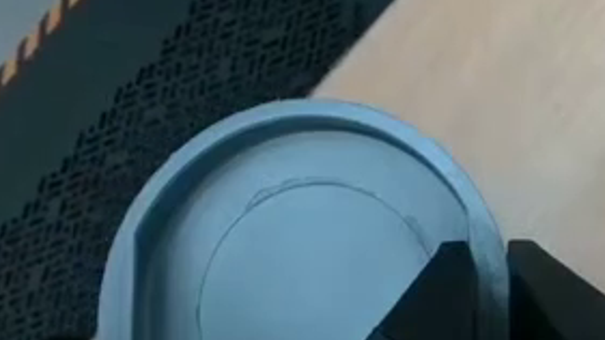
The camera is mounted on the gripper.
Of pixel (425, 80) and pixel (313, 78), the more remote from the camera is pixel (313, 78).
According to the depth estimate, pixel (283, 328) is 11.7 cm from the camera.
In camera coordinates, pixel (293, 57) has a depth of 62.3 cm.
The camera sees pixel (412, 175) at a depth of 11.2 cm.
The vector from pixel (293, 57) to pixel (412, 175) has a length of 52.1 cm.
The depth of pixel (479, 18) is 15.5 cm.
